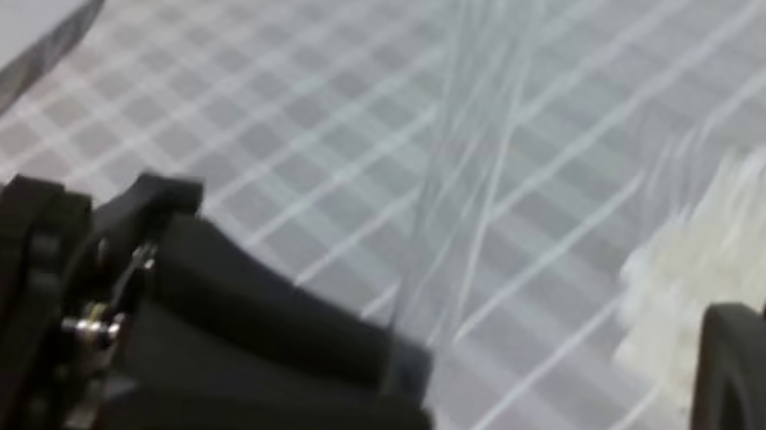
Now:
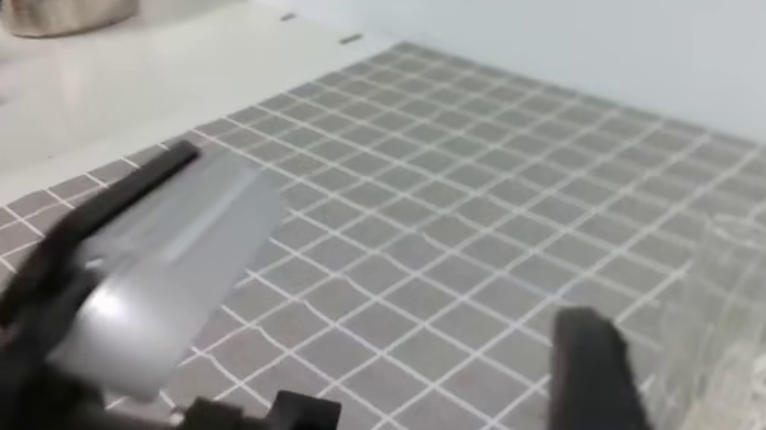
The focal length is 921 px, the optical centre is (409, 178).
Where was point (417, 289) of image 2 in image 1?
[427, 78]
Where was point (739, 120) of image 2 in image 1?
out of view
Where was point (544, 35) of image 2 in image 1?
out of view
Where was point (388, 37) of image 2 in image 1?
out of view
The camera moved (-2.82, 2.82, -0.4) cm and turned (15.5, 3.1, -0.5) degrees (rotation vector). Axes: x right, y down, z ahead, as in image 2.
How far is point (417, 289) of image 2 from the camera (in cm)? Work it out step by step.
In image 1: (427, 78)
Lens distortion: small
Corrected for the turn = (427, 78) rotated by (-15.5, -3.1, 0.5) degrees = (377, 329)
Shift in x = 377 - 417 = -40 px
Pixels from centre = 377 - 409 = -32 px
Depth = (focal length * move right - pixels from centre * move ahead) / shift = (921 * (-2.82) - (-32) * (-0.4)) / (-40) = (-2597.22 - 12.8) / (-40) = -2610.02 / (-40) = 65.3 cm
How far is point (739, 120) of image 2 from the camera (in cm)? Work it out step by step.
In image 1: out of view, so can't triangulate
Estimated depth ~ 81.5 cm
